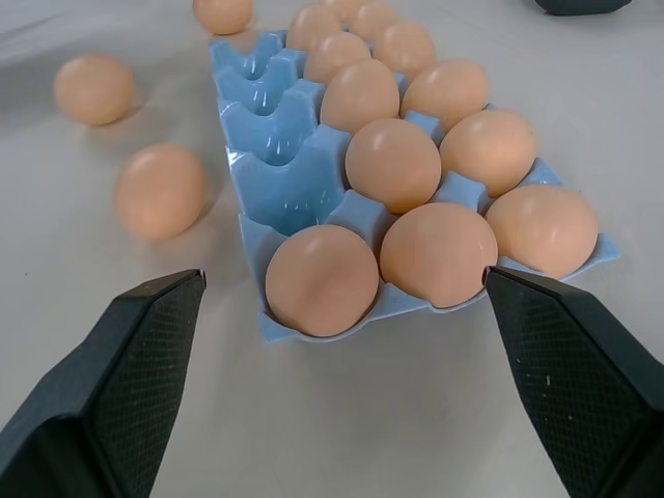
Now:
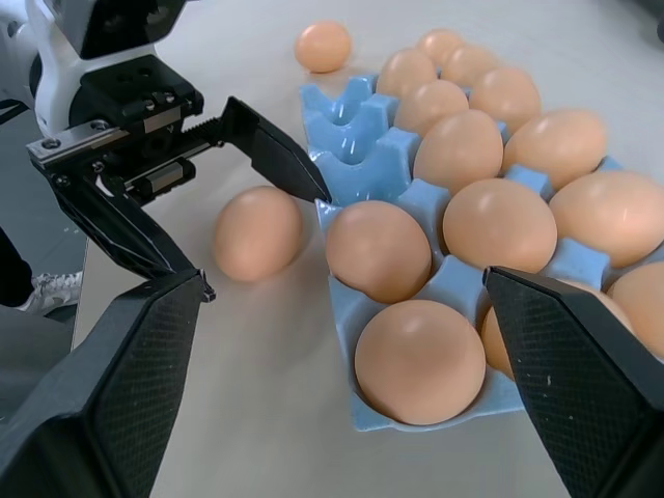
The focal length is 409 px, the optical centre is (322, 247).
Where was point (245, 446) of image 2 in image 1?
hidden
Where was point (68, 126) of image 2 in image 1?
out of view
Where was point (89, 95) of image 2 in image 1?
out of view
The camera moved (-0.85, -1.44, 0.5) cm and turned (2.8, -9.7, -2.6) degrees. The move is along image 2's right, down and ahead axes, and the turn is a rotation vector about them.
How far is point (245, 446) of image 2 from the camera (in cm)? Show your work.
In image 1: hidden, so can't triangulate
Estimated depth ~ 14.3 cm
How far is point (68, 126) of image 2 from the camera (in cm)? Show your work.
In image 1: out of view, so can't triangulate
Estimated depth ~ 16.8 cm
